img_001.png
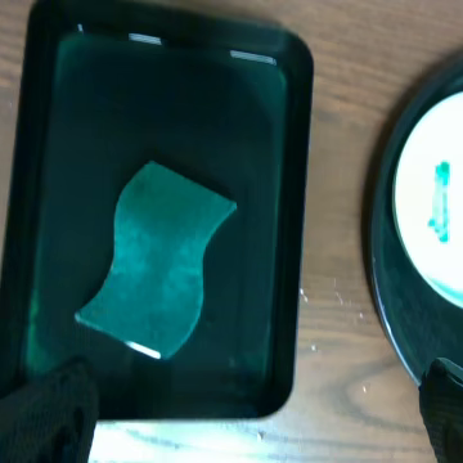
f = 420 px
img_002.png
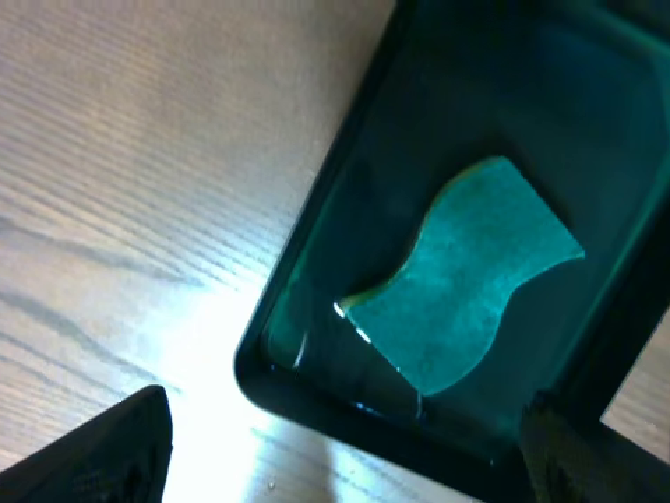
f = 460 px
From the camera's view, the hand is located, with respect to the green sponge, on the left.
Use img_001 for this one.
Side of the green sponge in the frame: left.
